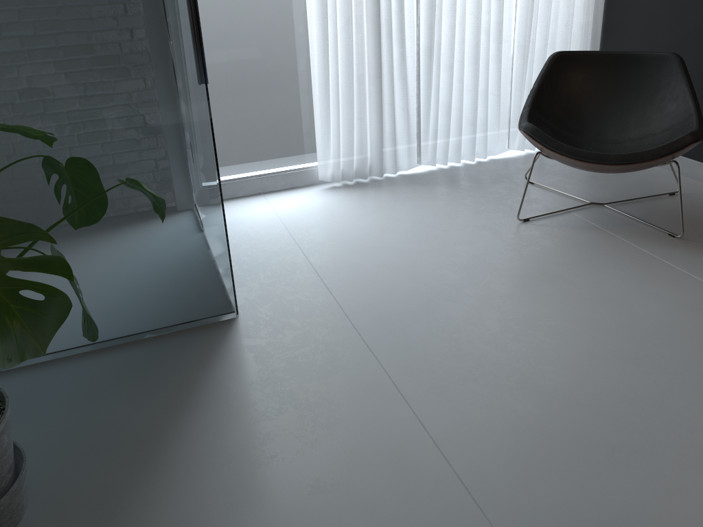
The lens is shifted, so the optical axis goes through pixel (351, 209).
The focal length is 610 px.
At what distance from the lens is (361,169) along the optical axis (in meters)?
3.42

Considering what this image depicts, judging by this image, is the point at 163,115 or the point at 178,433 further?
the point at 163,115

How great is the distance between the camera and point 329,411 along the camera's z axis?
170 centimetres

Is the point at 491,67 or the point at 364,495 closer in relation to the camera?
the point at 364,495

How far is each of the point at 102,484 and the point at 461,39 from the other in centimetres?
276

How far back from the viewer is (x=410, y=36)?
3.26m

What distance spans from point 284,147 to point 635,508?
2.45m

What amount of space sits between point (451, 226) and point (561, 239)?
0.49 m

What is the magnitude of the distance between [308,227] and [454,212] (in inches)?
28.3

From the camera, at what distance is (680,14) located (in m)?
3.14

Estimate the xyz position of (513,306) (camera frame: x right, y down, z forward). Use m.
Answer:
(0.58, 0.35, 2.16)

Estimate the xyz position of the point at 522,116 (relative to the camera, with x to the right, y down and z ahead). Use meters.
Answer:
(0.82, -0.45, 2.90)

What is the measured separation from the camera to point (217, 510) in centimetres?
141

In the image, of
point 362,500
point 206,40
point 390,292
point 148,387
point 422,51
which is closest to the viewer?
point 362,500

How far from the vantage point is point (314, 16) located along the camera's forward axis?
3072 millimetres

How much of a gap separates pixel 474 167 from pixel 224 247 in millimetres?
1944

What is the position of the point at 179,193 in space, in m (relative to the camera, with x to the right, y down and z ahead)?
(-0.55, -0.05, 1.96)

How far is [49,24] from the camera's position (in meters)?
1.67

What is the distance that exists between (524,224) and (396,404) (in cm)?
136

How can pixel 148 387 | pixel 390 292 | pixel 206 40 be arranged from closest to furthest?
pixel 148 387, pixel 390 292, pixel 206 40

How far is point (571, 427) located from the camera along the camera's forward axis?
1603 mm

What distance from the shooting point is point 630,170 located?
2554 millimetres

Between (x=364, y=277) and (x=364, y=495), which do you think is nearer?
(x=364, y=495)
